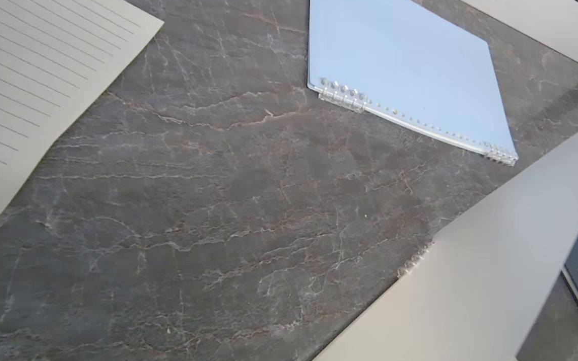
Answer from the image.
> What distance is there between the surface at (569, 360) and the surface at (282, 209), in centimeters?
I get 30.9 cm.
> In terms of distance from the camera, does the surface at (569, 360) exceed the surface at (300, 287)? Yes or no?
yes
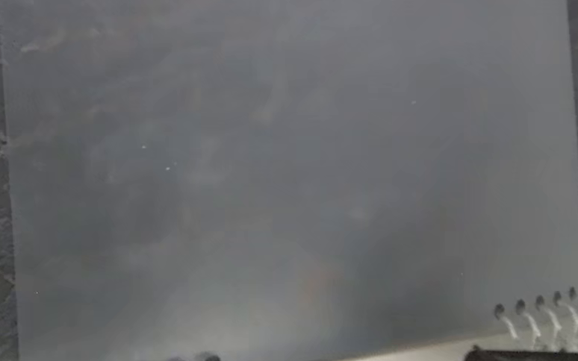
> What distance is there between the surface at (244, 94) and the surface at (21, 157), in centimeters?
I get 6.9 cm.
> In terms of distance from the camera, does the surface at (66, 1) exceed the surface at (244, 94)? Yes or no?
no
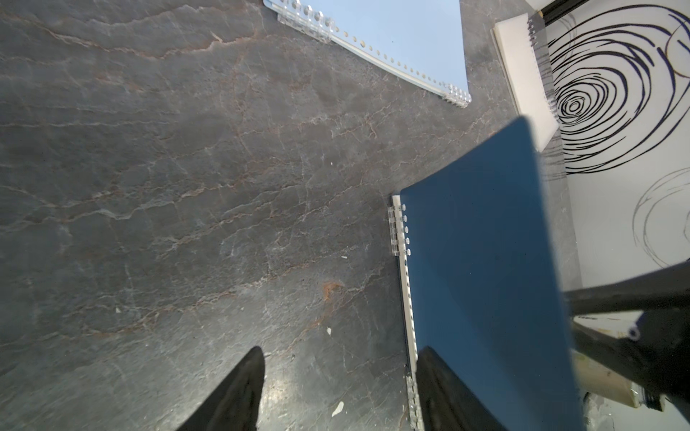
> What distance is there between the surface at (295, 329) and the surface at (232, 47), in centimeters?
I get 18.3 cm.
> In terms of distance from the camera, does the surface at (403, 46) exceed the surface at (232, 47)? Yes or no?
yes
